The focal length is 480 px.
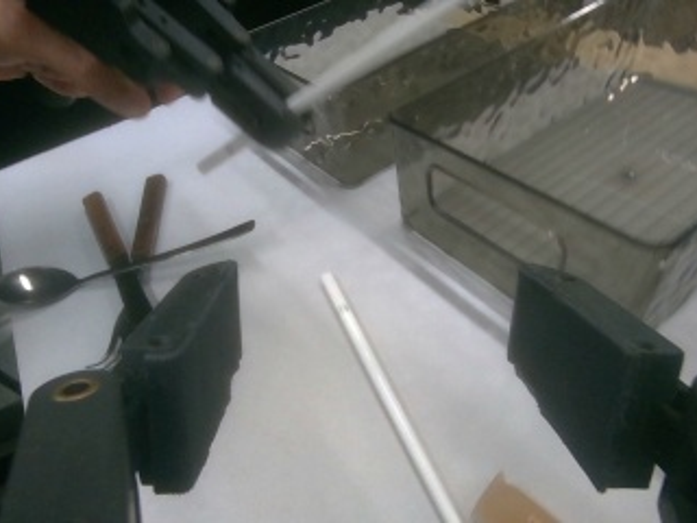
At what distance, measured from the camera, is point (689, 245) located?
0.178 meters

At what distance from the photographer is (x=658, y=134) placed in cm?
33.3

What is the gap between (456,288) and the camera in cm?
26.7

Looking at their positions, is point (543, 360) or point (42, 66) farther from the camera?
point (42, 66)

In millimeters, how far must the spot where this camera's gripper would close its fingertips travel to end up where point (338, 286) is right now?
169

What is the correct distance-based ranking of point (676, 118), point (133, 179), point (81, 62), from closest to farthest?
1. point (81, 62)
2. point (676, 118)
3. point (133, 179)

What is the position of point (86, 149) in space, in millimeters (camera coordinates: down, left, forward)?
(-110, 257, 454)

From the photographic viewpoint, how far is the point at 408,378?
0.232 m

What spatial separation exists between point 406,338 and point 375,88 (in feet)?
0.548

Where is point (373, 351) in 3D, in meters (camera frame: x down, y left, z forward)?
(0.046, -0.013, 0.243)

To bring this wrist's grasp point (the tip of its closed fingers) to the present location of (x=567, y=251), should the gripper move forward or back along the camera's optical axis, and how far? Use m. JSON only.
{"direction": "forward", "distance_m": 0.088}

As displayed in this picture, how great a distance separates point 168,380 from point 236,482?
16.7cm

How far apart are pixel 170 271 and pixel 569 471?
25.3 centimetres

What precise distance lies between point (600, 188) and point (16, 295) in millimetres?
383

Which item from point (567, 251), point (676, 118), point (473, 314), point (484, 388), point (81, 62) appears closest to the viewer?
point (81, 62)

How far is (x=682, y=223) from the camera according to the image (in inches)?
10.72

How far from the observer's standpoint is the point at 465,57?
0.345 m

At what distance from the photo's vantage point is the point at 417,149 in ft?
0.823

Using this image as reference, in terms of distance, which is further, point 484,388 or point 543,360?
point 484,388

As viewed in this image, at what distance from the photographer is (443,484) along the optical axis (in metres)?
0.194

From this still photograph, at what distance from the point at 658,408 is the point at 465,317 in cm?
18.3

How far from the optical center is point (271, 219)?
336 millimetres

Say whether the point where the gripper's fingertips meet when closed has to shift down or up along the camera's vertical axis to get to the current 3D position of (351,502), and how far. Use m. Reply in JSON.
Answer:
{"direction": "down", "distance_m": 0.093}

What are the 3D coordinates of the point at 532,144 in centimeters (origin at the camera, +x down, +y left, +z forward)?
(-8.4, -13.3, 34.5)

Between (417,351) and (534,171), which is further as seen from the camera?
(534,171)

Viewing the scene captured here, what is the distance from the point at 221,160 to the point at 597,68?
12.02 inches

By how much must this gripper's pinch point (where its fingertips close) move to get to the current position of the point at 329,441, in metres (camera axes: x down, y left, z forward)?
(0.075, 0.014, 0.103)
